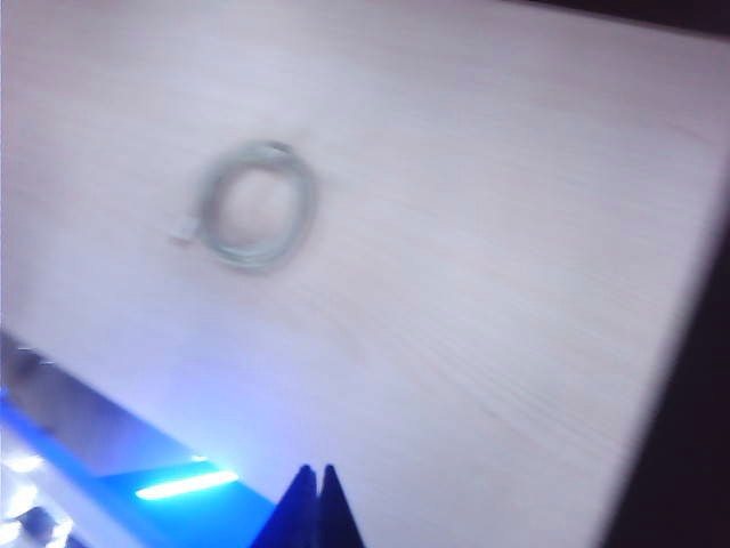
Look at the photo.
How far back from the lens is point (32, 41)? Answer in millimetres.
431 millimetres.
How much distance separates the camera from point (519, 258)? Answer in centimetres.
27.3 centimetres.
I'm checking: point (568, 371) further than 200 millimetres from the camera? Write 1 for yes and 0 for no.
1
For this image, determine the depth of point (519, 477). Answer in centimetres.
26.0 centimetres.
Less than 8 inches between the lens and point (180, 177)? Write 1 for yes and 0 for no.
0
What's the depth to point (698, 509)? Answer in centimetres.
22.9 centimetres.
